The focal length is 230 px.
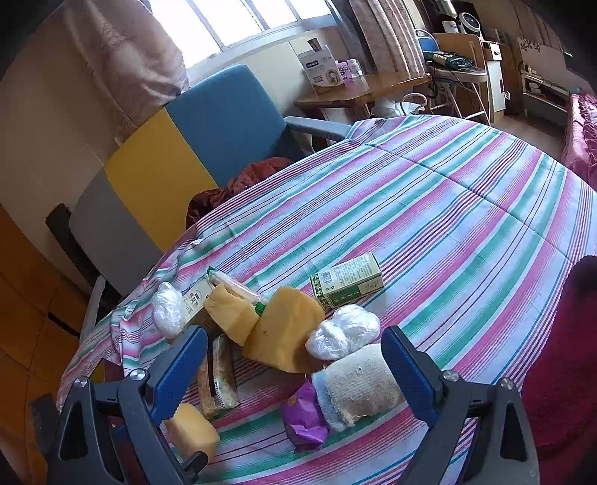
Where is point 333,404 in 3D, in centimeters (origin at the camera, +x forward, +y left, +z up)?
(14.5, -2.9, -10.8)

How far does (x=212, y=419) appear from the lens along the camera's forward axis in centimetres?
20.4

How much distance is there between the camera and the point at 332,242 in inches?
12.01

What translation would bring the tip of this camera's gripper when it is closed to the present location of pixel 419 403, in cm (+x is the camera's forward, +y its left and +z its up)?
(-6.6, -4.5, -1.7)

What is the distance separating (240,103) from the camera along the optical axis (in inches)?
29.16

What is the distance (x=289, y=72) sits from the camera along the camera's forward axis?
3.078ft

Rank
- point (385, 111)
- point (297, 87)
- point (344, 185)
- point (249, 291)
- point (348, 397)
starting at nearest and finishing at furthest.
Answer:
point (348, 397)
point (249, 291)
point (344, 185)
point (385, 111)
point (297, 87)

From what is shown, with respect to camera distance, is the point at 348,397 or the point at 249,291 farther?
the point at 249,291

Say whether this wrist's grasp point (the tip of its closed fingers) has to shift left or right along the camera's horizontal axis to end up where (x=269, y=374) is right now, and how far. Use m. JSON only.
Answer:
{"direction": "left", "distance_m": 0.026}

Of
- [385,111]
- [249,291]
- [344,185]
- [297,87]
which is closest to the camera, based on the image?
[249,291]

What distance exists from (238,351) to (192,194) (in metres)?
0.780

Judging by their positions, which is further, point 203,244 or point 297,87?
point 297,87

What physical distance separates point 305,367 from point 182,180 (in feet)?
2.845

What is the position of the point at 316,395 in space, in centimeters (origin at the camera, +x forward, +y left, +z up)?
(15.6, -1.8, -10.6)

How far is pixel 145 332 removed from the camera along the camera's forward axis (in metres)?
0.346

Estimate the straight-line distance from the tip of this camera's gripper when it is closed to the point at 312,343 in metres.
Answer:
0.069

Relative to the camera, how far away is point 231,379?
22.4 cm

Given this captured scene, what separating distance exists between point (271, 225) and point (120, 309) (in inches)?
17.69

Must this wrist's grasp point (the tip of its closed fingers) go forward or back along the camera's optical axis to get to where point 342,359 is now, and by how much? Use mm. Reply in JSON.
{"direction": "forward", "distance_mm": 38}

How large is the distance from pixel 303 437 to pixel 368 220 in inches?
10.54

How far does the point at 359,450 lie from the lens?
0.443 ft

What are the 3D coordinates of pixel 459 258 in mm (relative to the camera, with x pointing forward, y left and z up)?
(204, -183, 1)

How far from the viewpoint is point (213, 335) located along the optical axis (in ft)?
0.887

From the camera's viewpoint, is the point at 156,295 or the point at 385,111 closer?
the point at 156,295

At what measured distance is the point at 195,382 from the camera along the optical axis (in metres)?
0.246

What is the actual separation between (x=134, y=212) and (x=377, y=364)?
102.1 cm

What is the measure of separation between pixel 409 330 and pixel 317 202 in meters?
0.256
